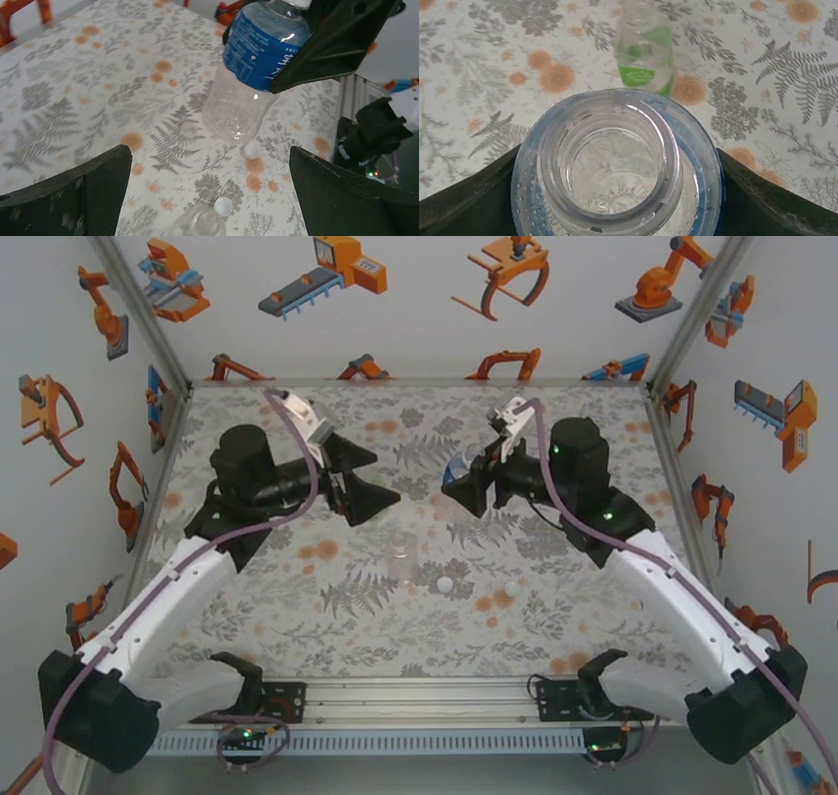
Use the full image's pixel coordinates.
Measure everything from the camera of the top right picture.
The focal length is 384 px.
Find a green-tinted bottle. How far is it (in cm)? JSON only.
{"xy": [645, 50], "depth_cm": 37.1}
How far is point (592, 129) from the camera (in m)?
0.110
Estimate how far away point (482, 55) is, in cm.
54.5
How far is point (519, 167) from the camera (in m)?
0.116
